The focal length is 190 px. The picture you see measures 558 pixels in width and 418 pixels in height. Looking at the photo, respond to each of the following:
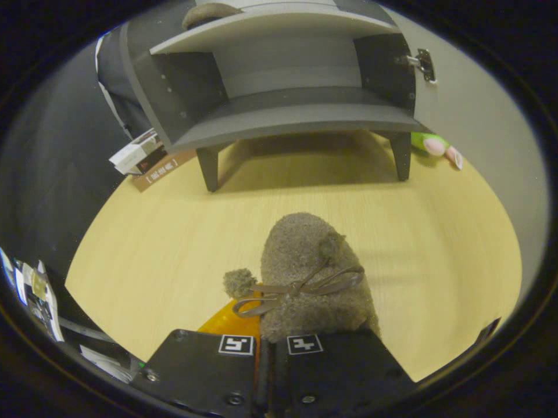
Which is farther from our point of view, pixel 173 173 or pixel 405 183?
pixel 173 173

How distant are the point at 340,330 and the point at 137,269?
31.4 cm

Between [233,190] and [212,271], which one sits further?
[233,190]

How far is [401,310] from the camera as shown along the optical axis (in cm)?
14.1

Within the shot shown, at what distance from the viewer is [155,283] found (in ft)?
0.698

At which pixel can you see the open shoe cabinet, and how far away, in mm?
[291, 116], 219 mm

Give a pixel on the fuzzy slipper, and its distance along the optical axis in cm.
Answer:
(313, 278), 11.7 cm

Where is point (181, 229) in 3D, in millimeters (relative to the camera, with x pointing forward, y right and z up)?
(288, -163, -38)

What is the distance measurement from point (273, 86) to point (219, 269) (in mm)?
477

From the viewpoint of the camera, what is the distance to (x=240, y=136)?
0.219 metres

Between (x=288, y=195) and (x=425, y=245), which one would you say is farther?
(x=288, y=195)

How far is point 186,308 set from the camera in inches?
7.15

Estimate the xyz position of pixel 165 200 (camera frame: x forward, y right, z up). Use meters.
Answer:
(0.360, -0.245, 0.025)

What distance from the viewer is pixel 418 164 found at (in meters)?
0.315

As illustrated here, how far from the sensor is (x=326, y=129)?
0.666 feet

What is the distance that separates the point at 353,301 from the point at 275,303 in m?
0.046

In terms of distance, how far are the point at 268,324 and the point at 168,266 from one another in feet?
0.709

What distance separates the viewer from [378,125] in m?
0.187

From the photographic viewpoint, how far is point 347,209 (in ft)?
0.857
